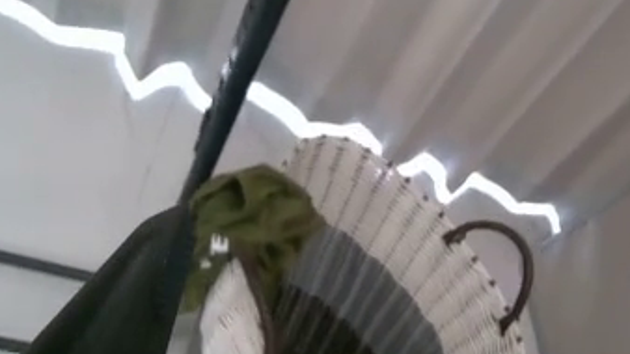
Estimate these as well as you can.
**Between the spot at (x=120, y=177) and the spot at (x=358, y=332), which is further from where the shot was taken?**
the spot at (x=120, y=177)

**Can you tell how far the spot at (x=610, y=10) is from the camera in centimetres?**
118.7 centimeters

**Where along the depth axis is the spot at (x=327, y=341), counting from the camera in centimetres?**
98.7 centimeters

**Find the depth of the spot at (x=474, y=125). Use centimetres.**
142.3 centimeters

**What distance separates the spot at (x=209, y=304) from the camera in centimetres?**
65.3 centimeters

**What's the straight distance from the spot at (x=474, y=125) over to the spot at (x=120, y=177) in centimetres?**
79.0 centimeters

**Please tell me the depth of the spot at (x=353, y=325) as seen from the camera. Use centimetres.**
95.6 centimeters

